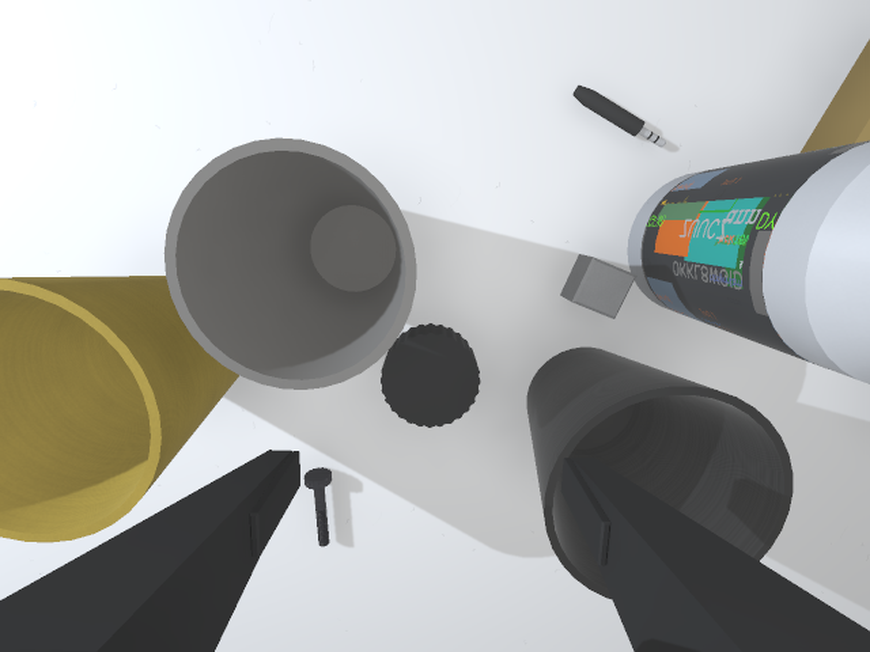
[INFO] hand lateral shift for the bottle at pixel (767, 253) (inches; count right as positive): 4
[INFO] the bolt at pixel (318, 482) left/right of gripper: left
[INFO] sideways move to the cup at pixel (93, 400) (inches; count right as positive): -6
[INFO] the block at pixel (597, 285) separation from fingertips (inches): 5
[INFO] end effector to the plug at pixel (615, 114) axial (inches): 4
